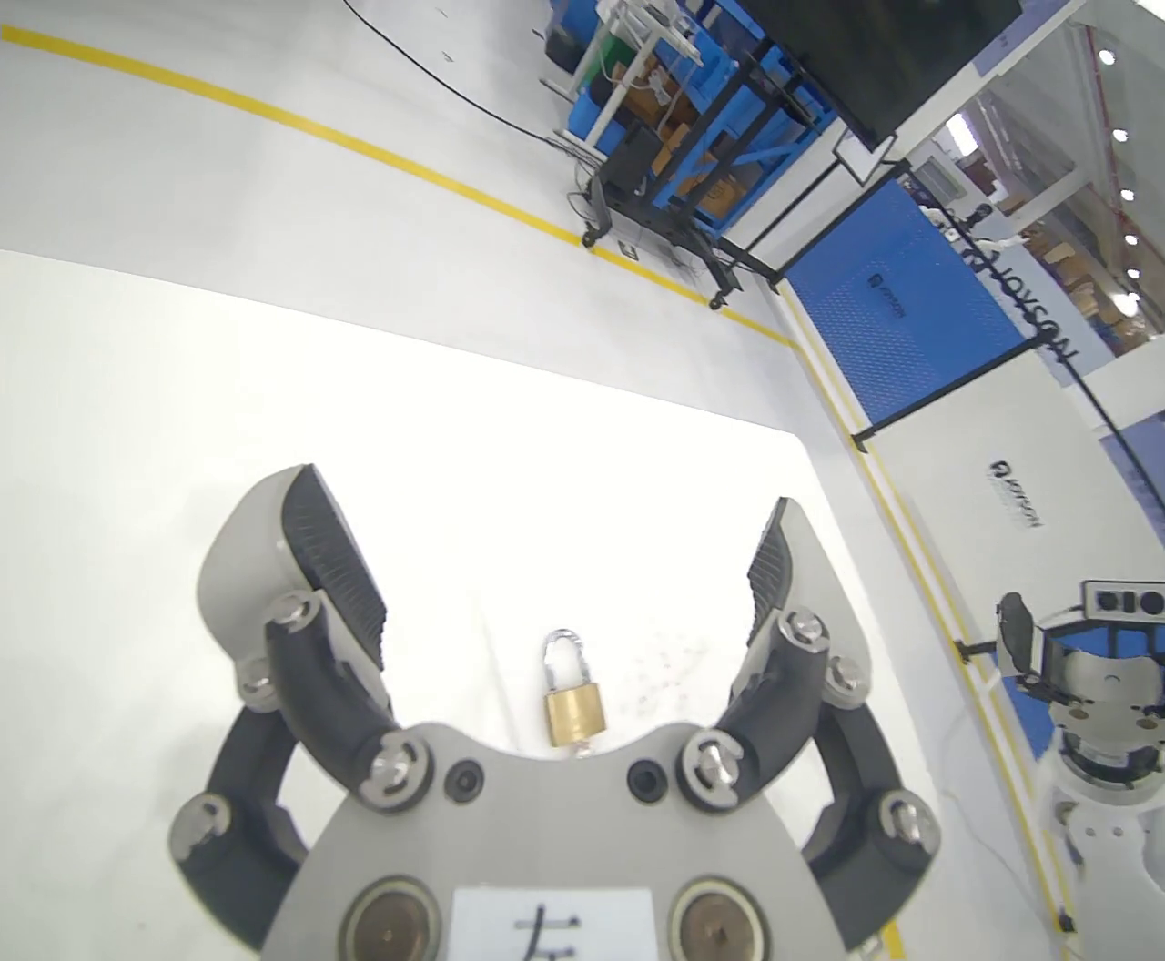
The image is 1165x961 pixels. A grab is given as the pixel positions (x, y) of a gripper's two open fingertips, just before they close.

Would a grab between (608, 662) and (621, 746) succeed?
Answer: No

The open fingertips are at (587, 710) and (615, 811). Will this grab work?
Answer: No

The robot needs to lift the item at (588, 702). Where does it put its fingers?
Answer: [[557, 662], [584, 762]]

